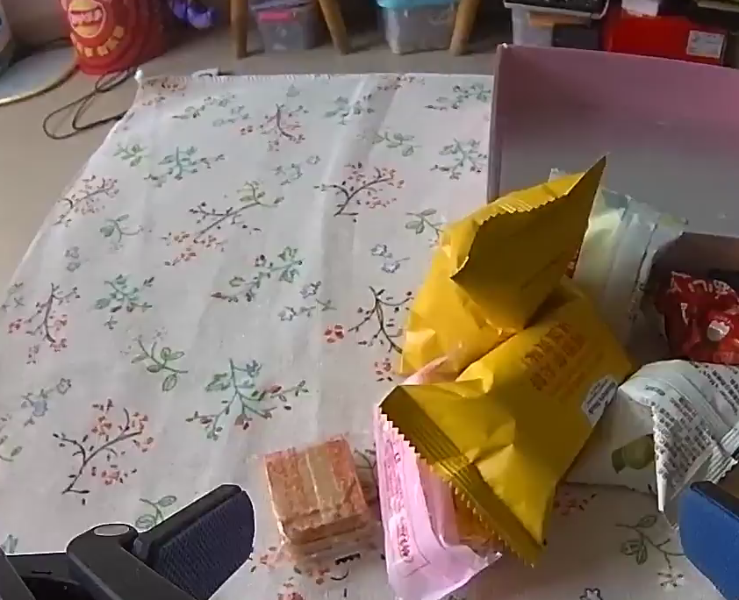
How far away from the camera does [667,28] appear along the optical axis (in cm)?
103.5

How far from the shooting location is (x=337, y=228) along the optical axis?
0.37m

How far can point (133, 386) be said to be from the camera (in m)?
0.31

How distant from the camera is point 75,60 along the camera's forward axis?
4.589ft

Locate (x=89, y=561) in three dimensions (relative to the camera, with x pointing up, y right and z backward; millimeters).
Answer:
(-37, -42, -84)

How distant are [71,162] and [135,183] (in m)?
0.81

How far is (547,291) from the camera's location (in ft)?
0.78

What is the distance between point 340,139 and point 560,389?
0.27m

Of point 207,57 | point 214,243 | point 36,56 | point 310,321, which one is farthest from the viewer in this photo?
point 36,56

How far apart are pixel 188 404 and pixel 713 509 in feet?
0.81

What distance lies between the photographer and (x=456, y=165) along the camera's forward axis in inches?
15.99

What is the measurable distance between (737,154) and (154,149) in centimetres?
41.6

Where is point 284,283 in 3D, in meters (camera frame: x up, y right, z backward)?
(0.009, -0.045, -0.348)

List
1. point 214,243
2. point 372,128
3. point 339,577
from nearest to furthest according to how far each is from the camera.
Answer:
point 339,577
point 214,243
point 372,128

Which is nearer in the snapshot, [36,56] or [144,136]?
[144,136]

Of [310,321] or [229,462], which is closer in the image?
[229,462]

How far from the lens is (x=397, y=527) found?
0.717 feet

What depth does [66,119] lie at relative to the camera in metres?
1.23

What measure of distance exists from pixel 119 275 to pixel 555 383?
0.27m

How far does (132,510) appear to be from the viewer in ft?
0.86

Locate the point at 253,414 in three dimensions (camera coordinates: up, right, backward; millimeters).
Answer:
(-51, -54, -293)

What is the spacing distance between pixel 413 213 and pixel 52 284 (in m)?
0.23
